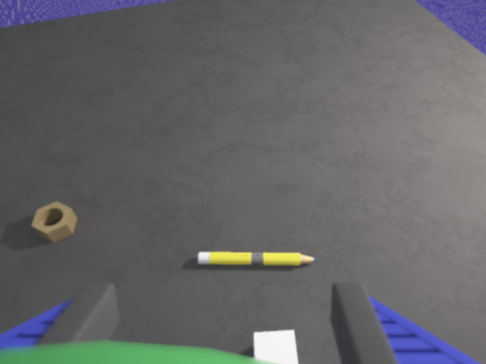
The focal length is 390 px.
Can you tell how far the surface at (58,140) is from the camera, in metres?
0.469 metres.

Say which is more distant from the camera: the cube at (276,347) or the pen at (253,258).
The pen.

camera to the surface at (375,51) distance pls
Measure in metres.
0.582 metres.

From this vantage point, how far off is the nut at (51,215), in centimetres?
39.2 centimetres.

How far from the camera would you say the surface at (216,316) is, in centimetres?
33.2 centimetres.

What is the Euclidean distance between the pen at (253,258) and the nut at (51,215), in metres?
0.204 metres.

